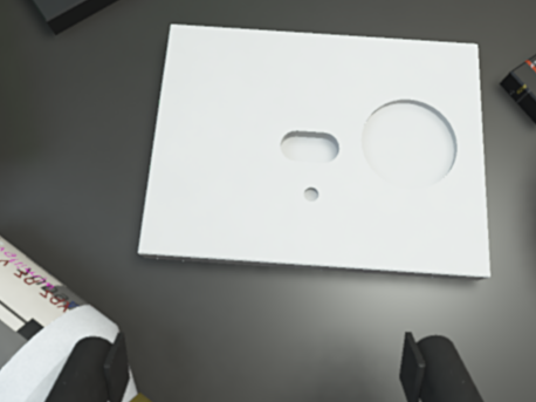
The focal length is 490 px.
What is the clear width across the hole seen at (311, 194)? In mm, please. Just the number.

6

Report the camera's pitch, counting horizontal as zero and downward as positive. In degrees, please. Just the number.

75

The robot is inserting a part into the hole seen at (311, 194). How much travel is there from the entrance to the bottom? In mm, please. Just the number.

4

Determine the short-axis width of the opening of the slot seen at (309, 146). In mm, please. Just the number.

14

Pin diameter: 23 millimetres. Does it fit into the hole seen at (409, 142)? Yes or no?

yes

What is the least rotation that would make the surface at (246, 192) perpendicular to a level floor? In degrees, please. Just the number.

90

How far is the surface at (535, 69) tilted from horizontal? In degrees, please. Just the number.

0

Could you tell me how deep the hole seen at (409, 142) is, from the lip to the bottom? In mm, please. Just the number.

4

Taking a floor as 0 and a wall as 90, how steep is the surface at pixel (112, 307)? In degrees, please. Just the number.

0

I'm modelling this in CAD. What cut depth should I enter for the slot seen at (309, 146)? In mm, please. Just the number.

7

